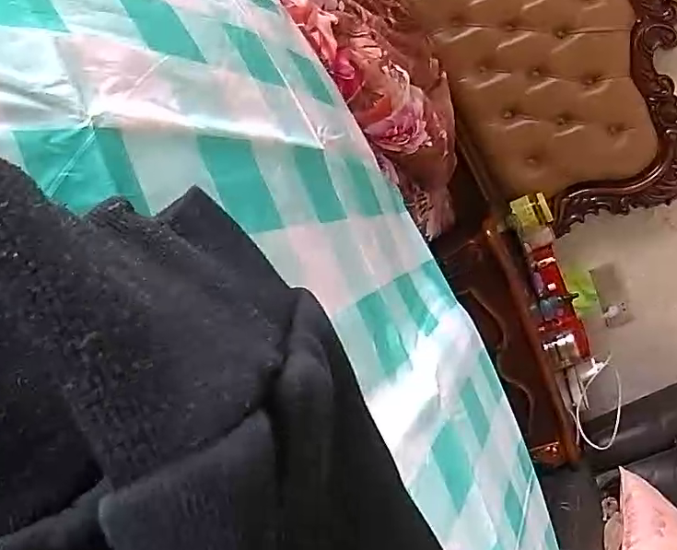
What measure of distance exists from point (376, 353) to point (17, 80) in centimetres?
24.8

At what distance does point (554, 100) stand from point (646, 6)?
1.316 ft

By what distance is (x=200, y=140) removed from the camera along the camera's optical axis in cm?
27.1

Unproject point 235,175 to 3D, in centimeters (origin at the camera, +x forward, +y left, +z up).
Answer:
(28.5, 5.1, 5.2)

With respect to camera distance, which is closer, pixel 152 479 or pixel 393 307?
pixel 152 479

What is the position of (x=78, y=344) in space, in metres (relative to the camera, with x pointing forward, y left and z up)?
(0.087, 0.043, -0.010)

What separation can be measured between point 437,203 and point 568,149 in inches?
17.04

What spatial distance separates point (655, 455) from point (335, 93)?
1.26 m

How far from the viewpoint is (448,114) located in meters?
1.18

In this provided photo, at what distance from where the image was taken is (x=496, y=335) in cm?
114.6

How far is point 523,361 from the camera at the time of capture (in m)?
1.15

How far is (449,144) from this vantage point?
113.4cm

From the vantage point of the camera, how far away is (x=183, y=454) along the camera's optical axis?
3.45 inches

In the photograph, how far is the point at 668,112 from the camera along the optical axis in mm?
1268

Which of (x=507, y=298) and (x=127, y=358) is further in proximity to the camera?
(x=507, y=298)

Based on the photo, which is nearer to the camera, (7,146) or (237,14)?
(7,146)

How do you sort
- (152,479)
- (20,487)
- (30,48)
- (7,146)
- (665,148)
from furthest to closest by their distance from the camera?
(665,148) → (30,48) → (7,146) → (20,487) → (152,479)

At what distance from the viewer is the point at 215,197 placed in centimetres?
25.8

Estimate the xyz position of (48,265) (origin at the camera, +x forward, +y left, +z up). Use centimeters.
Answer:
(9.0, 5.0, 0.3)

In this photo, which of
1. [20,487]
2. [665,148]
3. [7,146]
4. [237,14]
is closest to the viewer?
[20,487]

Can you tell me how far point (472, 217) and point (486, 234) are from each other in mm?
161

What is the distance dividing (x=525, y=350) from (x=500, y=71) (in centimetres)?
71.6

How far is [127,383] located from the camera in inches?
3.47
